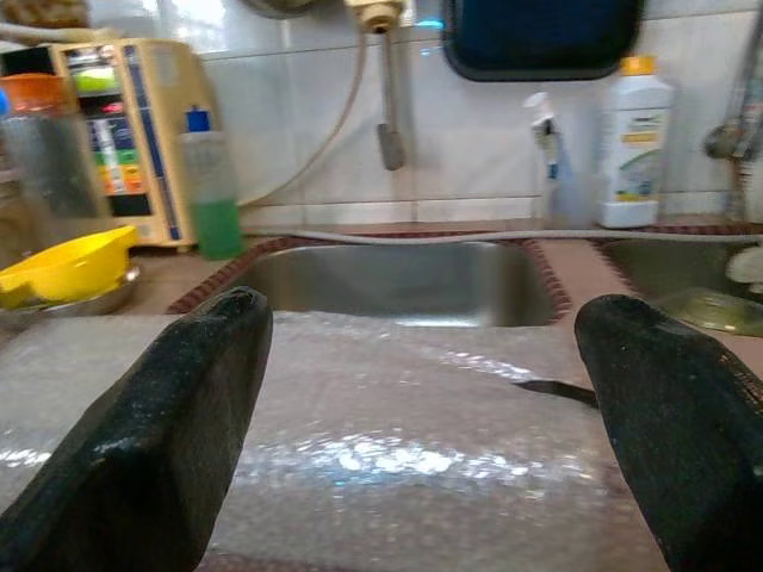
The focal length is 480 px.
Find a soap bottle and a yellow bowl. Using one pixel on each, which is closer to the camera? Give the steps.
Soap bottle: pixel (212, 193), depth ≈ 62.8 cm
Yellow bowl: pixel (86, 267), depth ≈ 49.6 cm
Comparison: 49.6 < 62.8
Answer: yellow bowl
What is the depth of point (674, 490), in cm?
7.1
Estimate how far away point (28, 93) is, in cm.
55.1
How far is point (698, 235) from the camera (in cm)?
63.3
